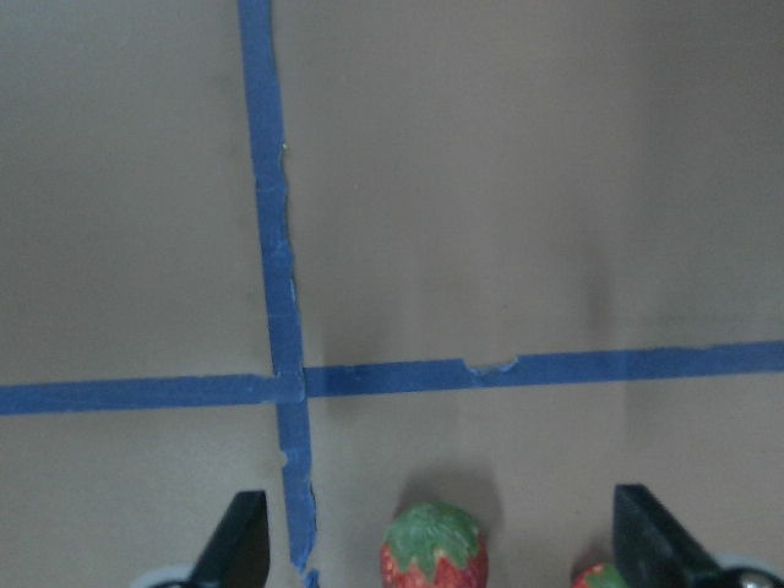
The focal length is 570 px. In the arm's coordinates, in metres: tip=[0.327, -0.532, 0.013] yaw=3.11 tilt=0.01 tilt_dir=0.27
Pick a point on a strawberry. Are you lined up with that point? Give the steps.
Strawberry: at (434, 548)
Going straight down, the gripper lands at: (433, 472)
Error right in the image ≈ -0.002 m
Error up in the image ≈ -0.014 m
Image right, in the arm's axes = (cos(yaw), sin(yaw)) = (cos(3.11), sin(3.11)) = (-1.000, 0.032)
Image up, in the arm's axes = (-sin(yaw), cos(yaw)) = (-0.032, -1.000)
Move = error right * image right + error up * image up = -0.002 * (-1.000, 0.032) + (-0.014) * (-0.032, -1.000) = (0.002, 0.014) m
Target = tip + move = (0.327, -0.532) + (0.002, 0.014) = (0.329, -0.518) m
Length of the move = sqrt(0.002^2 + 0.014^2) = 0.014 m
Lined up (within 0.02 m)? 0.014 < 0.02, so yes
